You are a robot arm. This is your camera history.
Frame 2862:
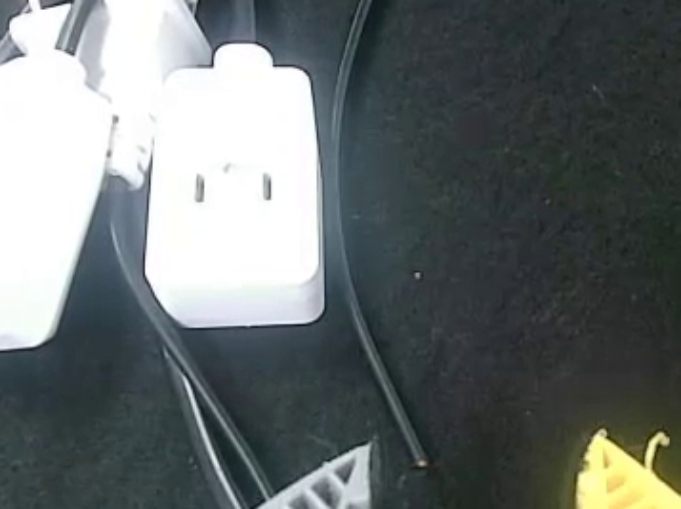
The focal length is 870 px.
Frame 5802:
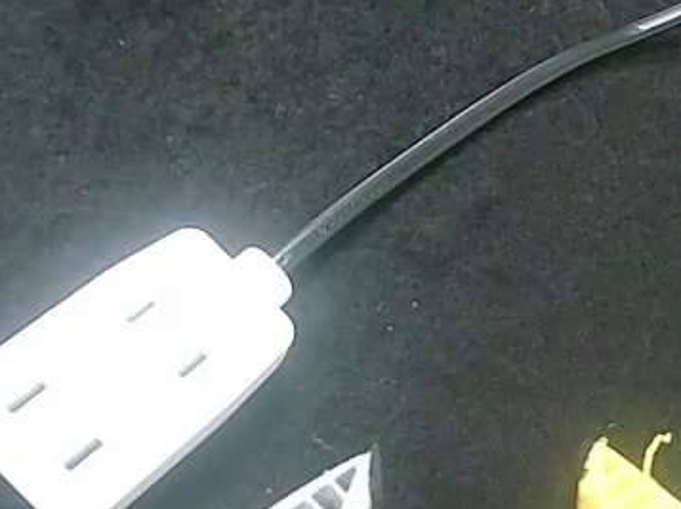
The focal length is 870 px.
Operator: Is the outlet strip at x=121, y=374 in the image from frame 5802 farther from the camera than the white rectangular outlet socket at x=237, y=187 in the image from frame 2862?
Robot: No
